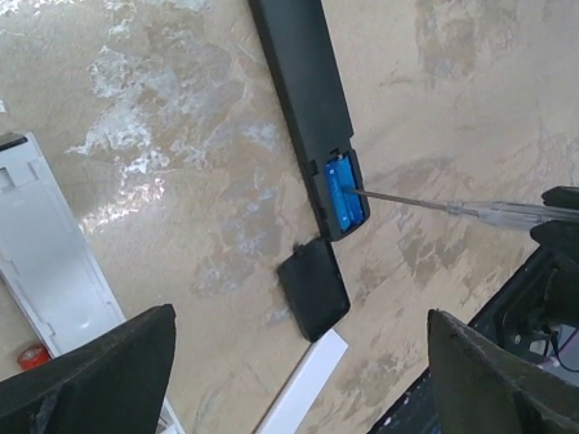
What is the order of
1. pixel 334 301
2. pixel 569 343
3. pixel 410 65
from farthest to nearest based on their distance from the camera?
pixel 569 343 > pixel 410 65 > pixel 334 301

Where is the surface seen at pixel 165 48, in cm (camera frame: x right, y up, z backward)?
(-5.3, 7.3, -22.4)

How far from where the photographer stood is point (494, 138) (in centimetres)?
41.7

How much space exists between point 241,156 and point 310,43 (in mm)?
67

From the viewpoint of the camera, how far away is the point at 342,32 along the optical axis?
0.945ft

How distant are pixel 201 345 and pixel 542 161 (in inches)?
15.50

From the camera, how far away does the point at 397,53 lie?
32.1cm

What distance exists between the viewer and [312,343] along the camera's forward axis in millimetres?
313

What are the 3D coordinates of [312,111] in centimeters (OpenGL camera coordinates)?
(1.3, 5.6, -26.7)

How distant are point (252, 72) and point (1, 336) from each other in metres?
0.160

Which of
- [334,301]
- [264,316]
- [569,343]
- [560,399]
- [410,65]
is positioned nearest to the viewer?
[560,399]

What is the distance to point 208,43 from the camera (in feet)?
0.775

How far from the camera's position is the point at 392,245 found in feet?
1.150

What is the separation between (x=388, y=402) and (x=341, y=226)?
0.552 ft

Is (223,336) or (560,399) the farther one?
(223,336)

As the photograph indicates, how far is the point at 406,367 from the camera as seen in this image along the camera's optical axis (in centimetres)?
38.8

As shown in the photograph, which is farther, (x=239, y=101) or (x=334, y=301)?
(x=334, y=301)

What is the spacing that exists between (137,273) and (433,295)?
251 mm

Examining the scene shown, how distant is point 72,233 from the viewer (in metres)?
0.189

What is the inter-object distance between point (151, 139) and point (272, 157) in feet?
0.223

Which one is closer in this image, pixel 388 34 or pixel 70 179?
pixel 70 179

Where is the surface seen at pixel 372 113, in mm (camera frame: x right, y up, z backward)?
(52, 65, -314)

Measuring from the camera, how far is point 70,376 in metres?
0.091
